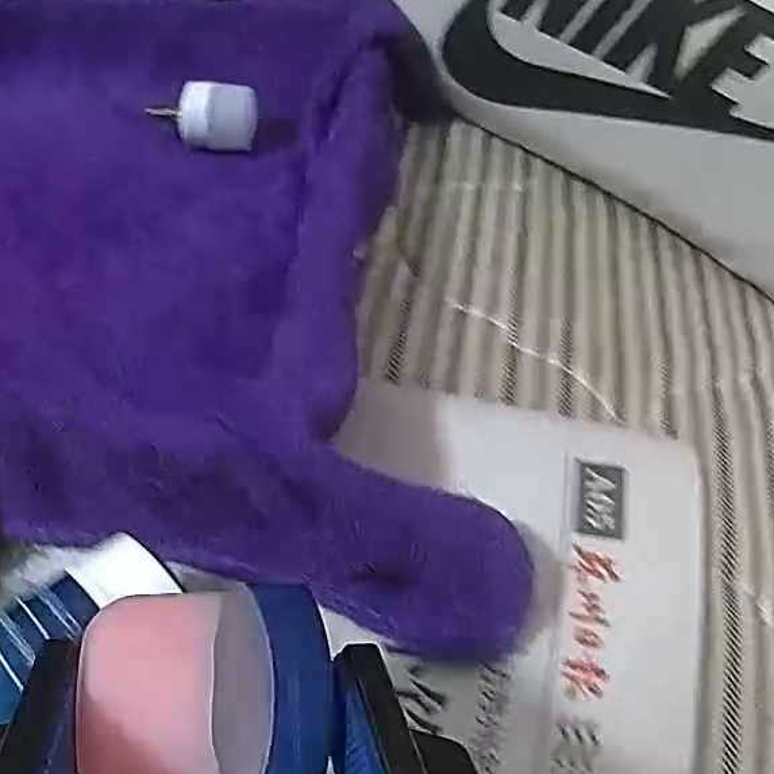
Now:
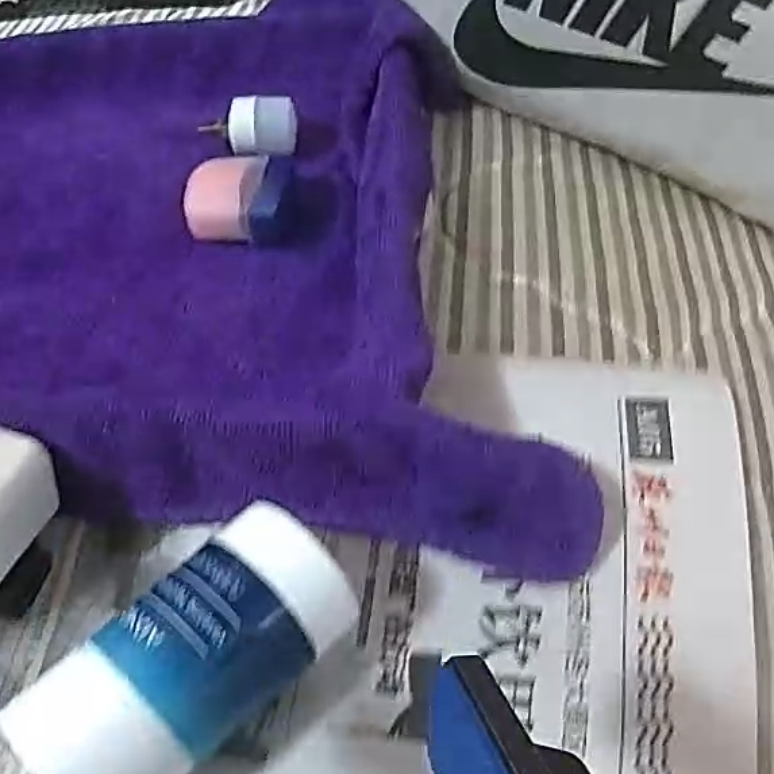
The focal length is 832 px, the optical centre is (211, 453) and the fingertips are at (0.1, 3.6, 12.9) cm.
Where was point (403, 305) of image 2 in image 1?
[330, 325]
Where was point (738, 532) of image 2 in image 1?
[688, 628]
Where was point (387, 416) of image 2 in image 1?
[289, 449]
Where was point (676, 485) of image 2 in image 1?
[623, 567]
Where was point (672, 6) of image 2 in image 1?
[683, 31]
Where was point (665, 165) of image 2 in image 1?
[655, 207]
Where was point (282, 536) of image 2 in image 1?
[143, 576]
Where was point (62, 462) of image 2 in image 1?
out of view
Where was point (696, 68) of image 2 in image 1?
[702, 103]
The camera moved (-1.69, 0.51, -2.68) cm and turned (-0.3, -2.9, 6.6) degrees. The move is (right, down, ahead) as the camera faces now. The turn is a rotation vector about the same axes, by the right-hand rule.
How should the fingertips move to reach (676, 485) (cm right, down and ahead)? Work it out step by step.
Same point in image 1: (623, 567)
Lens distortion: too large to triangulate
Depth ≈ 19.3 cm
Right of the camera ≈ 12.1 cm
Down from the camera ≈ 0.8 cm
Offset = (right, down, depth) − fingertips = (12.1, 0.8, 19.3) − (0.1, 3.6, 12.9) = (12.0, -2.8, 6.4) cm
Would the fingertips close on that exact spot? no
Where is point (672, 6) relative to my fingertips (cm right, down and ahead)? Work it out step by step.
Same point in image 1: (683, 31)
Lens distortion: too large to triangulate
Depth ≈ 21.4 cm
Right of the camera ≈ 15.1 cm
Down from the camera ≈ -14.7 cm
Offset = (right, down, depth) − fingertips = (15.1, -14.7, 21.4) − (0.1, 3.6, 12.9) = (15.0, -18.3, 8.5) cm
Would the fingertips close on that exact spot? no
